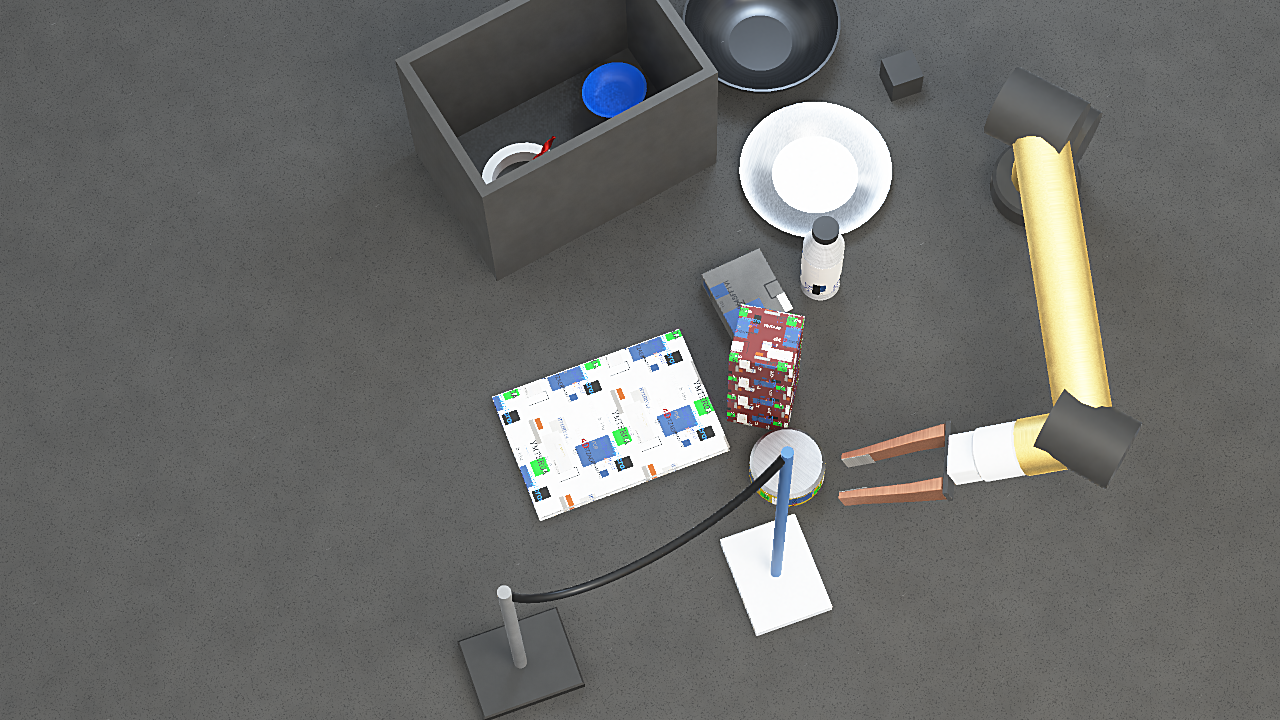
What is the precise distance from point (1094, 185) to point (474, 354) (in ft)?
2.488

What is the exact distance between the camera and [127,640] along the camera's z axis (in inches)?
108.78

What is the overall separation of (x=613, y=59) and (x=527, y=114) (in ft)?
0.417

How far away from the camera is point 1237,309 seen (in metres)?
2.889

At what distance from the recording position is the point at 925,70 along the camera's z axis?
301.8 centimetres

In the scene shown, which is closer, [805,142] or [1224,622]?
[1224,622]

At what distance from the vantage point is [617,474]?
2814 millimetres

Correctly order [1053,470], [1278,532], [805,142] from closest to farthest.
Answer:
[1053,470] < [1278,532] < [805,142]

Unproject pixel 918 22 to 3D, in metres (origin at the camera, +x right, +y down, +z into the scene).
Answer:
(0.339, -0.411, 3.043)

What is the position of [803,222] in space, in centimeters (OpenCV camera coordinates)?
(19.2, -16.1, 293.0)

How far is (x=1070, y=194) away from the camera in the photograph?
2.621 meters

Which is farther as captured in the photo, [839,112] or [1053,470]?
[839,112]

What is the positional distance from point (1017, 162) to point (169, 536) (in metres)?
1.027

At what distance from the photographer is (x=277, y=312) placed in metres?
2.912

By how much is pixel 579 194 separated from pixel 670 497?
0.360 metres

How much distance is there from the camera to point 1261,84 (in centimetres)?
300.1

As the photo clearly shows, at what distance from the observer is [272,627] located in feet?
9.072
